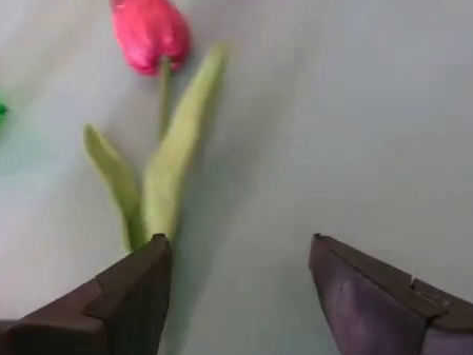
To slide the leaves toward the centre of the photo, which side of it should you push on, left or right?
left
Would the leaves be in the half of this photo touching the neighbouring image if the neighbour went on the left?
yes
